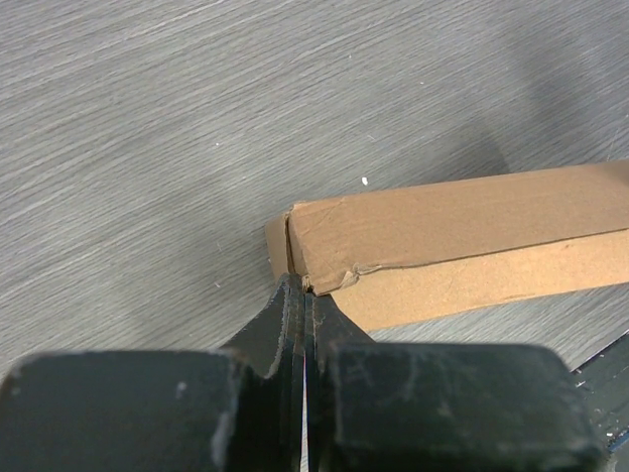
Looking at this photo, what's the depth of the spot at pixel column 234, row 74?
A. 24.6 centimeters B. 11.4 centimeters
A
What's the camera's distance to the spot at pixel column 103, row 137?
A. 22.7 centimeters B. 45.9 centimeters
A
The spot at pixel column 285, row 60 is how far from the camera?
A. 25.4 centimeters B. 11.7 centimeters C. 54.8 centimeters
A
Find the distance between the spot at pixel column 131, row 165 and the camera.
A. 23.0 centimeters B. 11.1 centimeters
A
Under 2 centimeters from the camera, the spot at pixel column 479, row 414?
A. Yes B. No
B
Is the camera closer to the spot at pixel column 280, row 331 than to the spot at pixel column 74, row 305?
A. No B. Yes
B
